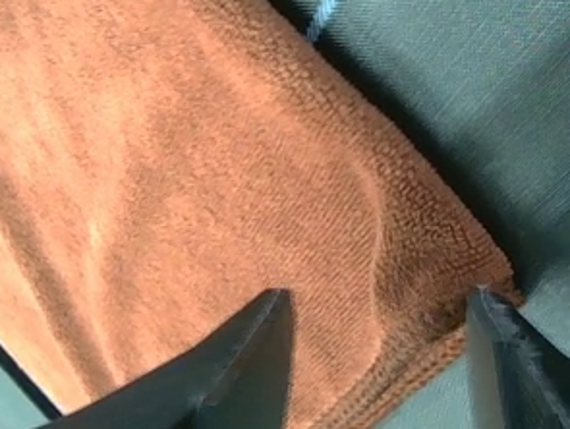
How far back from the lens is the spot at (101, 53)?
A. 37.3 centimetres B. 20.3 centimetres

B

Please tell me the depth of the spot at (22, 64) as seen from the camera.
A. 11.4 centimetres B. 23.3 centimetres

B

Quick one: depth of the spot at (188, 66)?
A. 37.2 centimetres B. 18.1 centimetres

B

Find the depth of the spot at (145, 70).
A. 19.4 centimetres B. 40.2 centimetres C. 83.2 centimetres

A

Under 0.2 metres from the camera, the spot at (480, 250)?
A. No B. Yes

B

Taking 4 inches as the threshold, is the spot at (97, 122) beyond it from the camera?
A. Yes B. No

A

